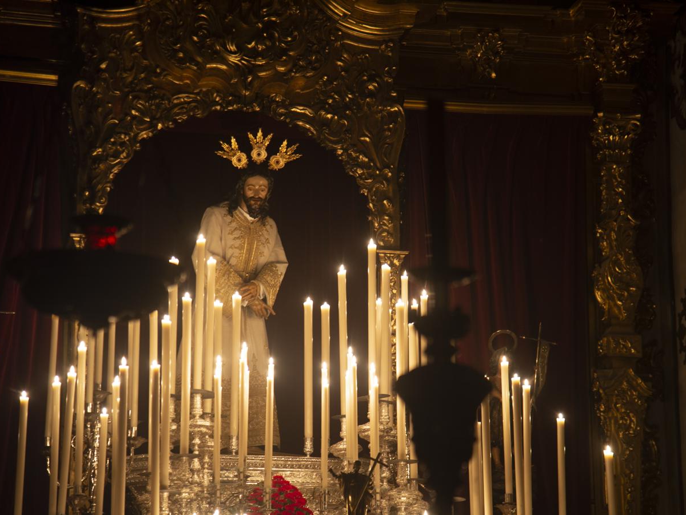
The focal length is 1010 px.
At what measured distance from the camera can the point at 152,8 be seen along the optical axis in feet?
18.0

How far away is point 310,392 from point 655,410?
269 cm

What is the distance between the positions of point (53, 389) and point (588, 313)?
3.28 meters

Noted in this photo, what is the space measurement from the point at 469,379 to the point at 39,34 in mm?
4850

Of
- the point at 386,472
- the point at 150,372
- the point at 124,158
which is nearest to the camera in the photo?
the point at 150,372

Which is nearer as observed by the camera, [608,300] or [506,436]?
[506,436]

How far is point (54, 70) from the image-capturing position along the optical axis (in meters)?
5.59

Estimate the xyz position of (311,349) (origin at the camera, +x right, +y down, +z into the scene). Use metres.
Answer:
(-0.13, 0.38, 4.18)

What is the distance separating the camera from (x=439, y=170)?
1.44 meters

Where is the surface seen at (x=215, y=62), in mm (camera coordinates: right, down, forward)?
(-706, -1083, 5587)

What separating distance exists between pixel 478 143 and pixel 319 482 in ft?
7.31

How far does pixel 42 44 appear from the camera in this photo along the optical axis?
5643mm

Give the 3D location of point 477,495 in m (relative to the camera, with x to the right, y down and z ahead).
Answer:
(0.43, 0.76, 3.22)

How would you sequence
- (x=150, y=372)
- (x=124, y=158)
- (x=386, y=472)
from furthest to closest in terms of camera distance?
(x=124, y=158) → (x=386, y=472) → (x=150, y=372)

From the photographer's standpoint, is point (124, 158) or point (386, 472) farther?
point (124, 158)

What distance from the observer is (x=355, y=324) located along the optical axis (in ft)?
18.5

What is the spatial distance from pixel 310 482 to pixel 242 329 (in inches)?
35.6

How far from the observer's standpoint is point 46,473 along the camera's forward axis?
5.20 m

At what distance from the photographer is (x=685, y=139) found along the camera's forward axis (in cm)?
591

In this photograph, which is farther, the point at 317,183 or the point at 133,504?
the point at 317,183

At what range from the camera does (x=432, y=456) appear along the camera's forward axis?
1.38m

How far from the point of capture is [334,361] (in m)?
5.68

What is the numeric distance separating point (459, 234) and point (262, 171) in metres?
1.20
